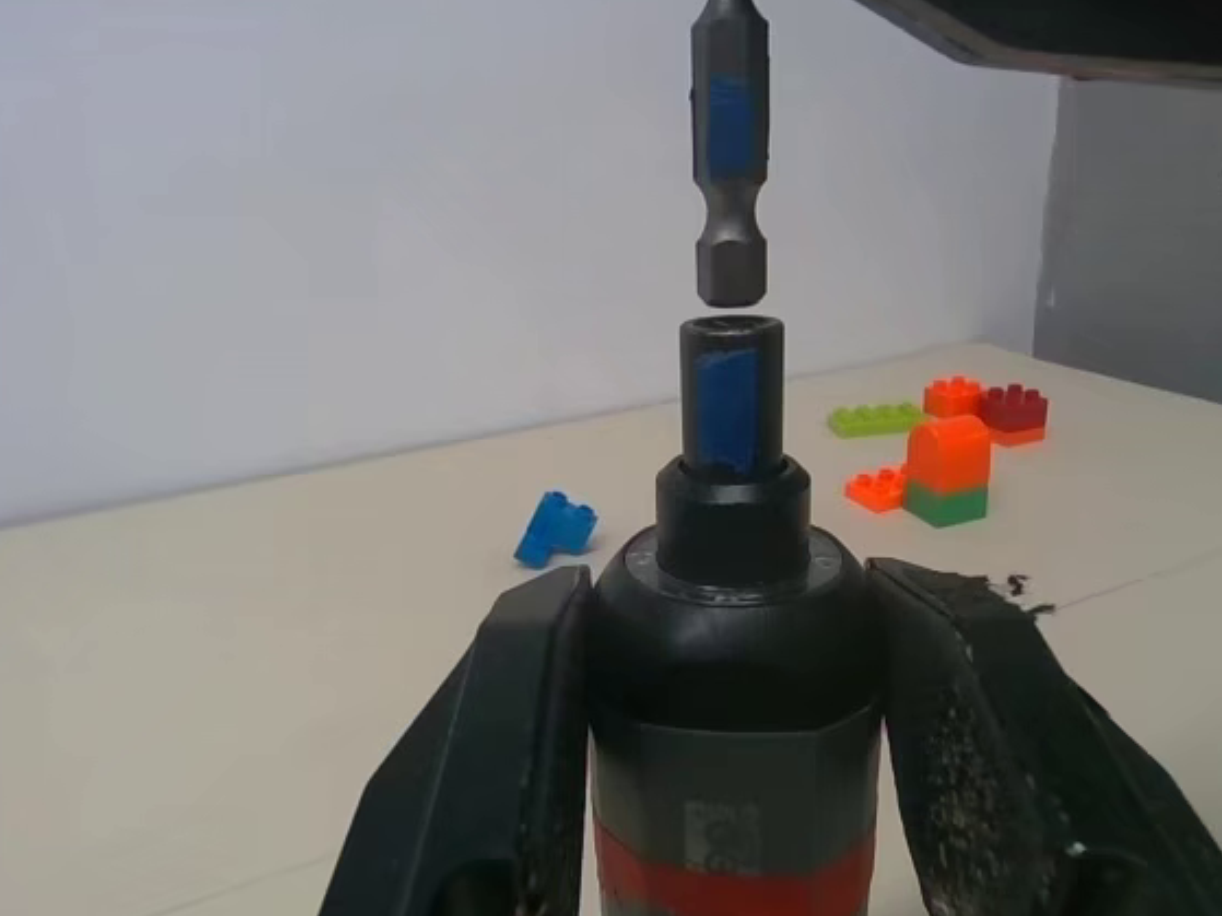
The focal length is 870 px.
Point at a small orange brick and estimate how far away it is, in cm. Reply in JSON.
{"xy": [879, 492], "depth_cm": 48.0}
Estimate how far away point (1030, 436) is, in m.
0.558
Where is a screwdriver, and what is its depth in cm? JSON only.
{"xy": [729, 33], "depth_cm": 7.8}
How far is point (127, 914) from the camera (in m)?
0.247
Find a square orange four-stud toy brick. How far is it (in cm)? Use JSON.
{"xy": [952, 453], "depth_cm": 44.5}
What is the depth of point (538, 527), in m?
0.452
